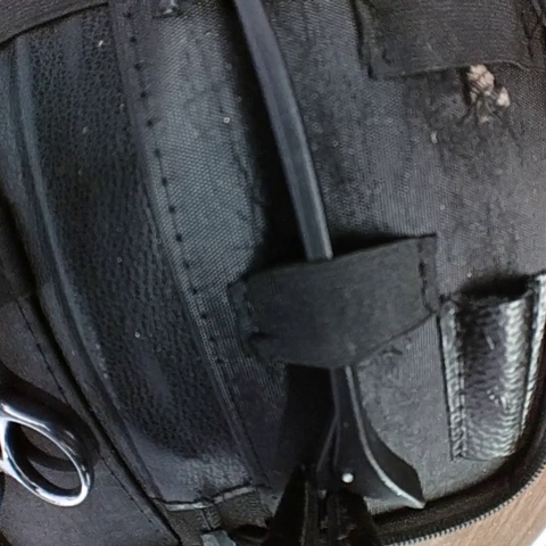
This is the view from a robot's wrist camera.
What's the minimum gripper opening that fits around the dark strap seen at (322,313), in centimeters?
approximately 2 centimeters
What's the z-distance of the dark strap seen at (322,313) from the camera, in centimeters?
approximately 6 centimeters
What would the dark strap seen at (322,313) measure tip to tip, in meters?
approximately 0.04 meters
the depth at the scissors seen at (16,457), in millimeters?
approximately 69 millimeters
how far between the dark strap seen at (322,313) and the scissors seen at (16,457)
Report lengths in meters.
approximately 0.09 meters
